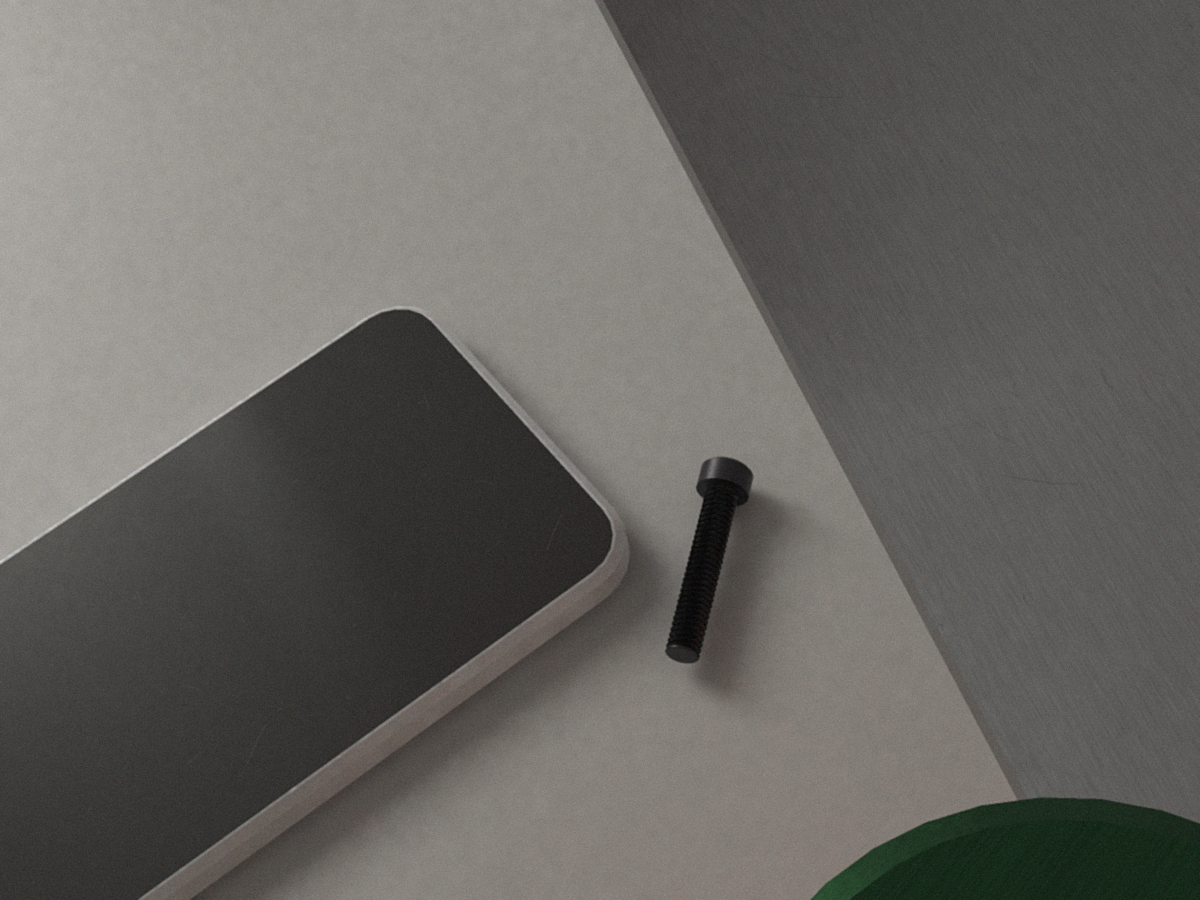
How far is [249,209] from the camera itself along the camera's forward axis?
0.422 meters

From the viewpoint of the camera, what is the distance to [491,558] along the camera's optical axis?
1.175 feet

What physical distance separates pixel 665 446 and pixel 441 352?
0.148 feet

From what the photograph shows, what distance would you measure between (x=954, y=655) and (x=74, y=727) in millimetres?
1075

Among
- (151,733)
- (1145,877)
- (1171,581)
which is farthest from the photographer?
(1171,581)

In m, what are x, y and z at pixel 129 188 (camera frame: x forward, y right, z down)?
(0.430, -0.097, -0.054)

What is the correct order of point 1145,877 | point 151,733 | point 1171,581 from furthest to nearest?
1. point 1171,581
2. point 151,733
3. point 1145,877

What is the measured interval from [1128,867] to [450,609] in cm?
17.6

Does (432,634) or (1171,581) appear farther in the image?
(1171,581)

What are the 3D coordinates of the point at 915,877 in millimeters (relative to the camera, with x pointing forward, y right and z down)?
(197, 30, 40)

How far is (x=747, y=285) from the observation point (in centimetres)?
39.2

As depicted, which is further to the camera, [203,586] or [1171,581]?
[1171,581]

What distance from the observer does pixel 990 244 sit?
1.553 m

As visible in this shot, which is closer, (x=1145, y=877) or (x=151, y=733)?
(x=1145, y=877)

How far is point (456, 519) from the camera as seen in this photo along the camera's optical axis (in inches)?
14.32

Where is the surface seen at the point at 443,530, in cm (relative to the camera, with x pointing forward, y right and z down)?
(36.3, -2.7, 1.4)

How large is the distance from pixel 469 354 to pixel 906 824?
119mm

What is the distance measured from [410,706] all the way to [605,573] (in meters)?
0.040

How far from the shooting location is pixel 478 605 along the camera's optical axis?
35.4 cm

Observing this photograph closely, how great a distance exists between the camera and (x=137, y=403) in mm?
399

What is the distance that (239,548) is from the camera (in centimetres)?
36.8

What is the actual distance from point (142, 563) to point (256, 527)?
0.021 m

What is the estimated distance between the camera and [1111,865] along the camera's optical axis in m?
0.195
